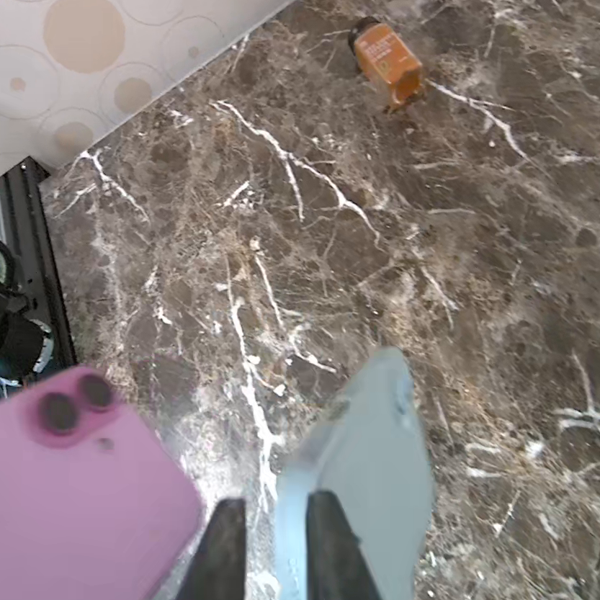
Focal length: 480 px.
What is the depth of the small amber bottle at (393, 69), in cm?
55.8
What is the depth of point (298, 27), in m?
0.653
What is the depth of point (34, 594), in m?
0.123
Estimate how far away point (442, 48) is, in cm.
55.3
